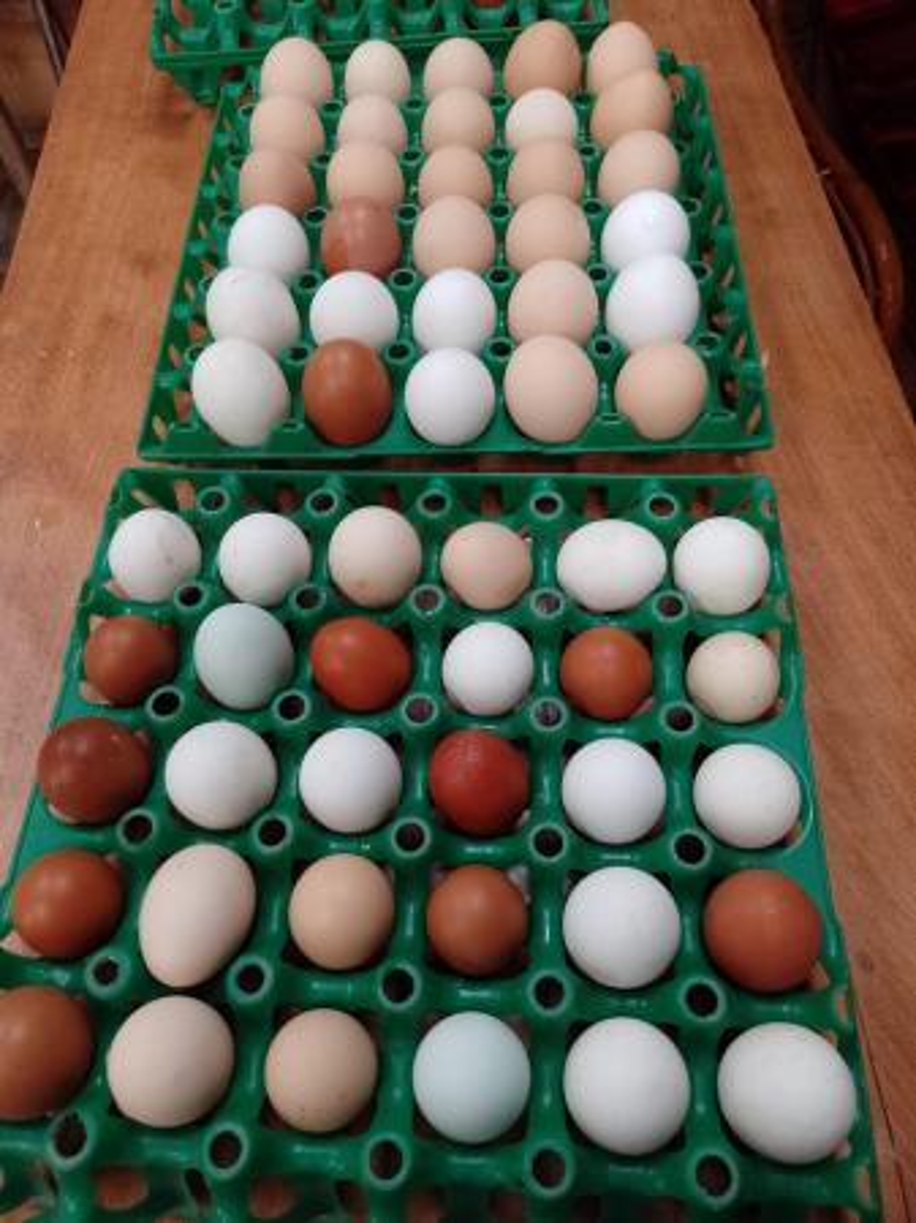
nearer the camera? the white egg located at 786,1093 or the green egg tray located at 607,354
I'd say the white egg.

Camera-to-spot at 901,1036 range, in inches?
About 18.7 in.

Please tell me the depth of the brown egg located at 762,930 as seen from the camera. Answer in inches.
Its depth is about 17.7 in.

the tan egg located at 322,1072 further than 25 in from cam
no

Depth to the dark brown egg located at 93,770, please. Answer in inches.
About 19.2 in.

